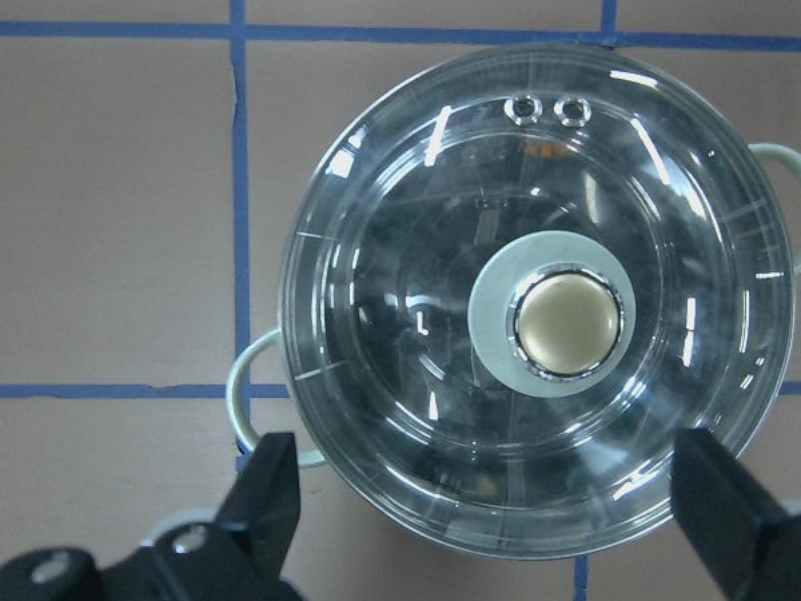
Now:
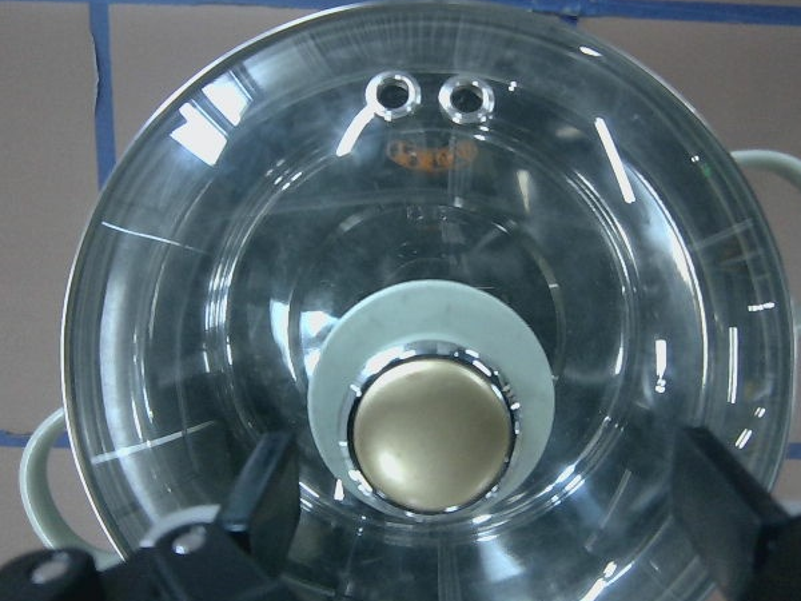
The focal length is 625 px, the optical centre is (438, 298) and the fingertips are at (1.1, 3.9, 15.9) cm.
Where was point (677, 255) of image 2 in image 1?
[708, 225]
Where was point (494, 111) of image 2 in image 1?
[590, 119]
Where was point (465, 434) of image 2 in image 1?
[592, 320]
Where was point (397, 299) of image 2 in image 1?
[530, 243]
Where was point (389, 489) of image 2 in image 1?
[543, 362]
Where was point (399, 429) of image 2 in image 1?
[549, 321]
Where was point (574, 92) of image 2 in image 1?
[638, 107]
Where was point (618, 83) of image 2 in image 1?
[670, 100]
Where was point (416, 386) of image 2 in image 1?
[558, 292]
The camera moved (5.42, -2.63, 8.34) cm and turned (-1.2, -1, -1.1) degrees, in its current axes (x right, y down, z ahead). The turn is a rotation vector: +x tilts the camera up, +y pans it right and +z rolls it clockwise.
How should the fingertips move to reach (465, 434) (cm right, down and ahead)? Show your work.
Match in image 1: (592, 320)
Lens distortion: small
Without the rotation = (592, 320) rotated by (1.2, 1, 1.1) degrees = (603, 310)
Shift in x = 603 - 465 = 138 px
Pixels from centre = 603 - 438 = 165 px
Depth = (focal length * move right - pixels from centre * move ahead) / shift = (625 * 5.42 - 165 * 8.34) / 138 = (3387.5 - 1376.1) / 138 = 2011.4 / 138 = 14.6 cm
Right of the camera = (x - centre x) * depth / focal length = (465 - 438) * 14.6 / 625 = 0.6 cm
Down from the camera = (y - centre y) * depth / focal length = (434 - 298) * 14.6 / 625 = 3.2 cm
From the fingertips = (right, down, depth) - fingertips = (0.6, 3.2, 14.6) - (1.1, 3.9, 15.9) = (-0.5, -0.7, -1.3) cm
Would closing now pinch that exact spot? yes
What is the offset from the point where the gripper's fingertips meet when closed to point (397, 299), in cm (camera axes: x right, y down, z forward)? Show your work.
Match in image 1: (530, 243)
Lens distortion: small
Without the rotation = (530, 243) rotated by (1.2, 1, 1.1) degrees = (543, 232)
Shift in x = 543 - 397 = 146 px
Pixels from centre = 543 - 438 = 105 px
Depth = (focal length * move right - pixels from centre * move ahead) / shift = (625 * 5.42 - 105 * 8.34) / 146 = (3387.5 - 875.7) / 146 = 2511.8 / 146 = 17.2 cm
Right of the camera = (x - centre x) * depth / focal length = (397 - 438) * 17.2 / 625 = -1.1 cm
Down from the camera = (y - centre y) * depth / focal length = (299 - 298) * 17.2 / 625 = 0.0 cm
From the fingertips = (right, down, depth) - fingertips = (-1.1, 0.0, 17.2) - (1.1, 3.9, 15.9) = (-2.2, -3.9, 1.3) cm
Would closing now pinch that exact spot? no
